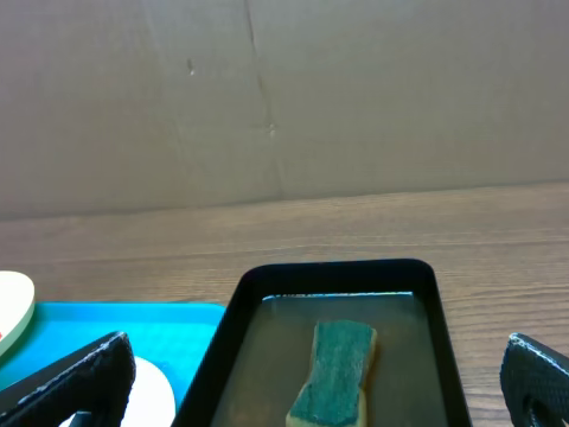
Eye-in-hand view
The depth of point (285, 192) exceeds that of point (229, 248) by 0.116 m.
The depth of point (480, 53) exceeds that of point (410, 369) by 0.201 m.
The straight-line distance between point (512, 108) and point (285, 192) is 0.367 m.
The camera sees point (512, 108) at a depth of 0.520 m.
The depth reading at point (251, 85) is 0.579 m.
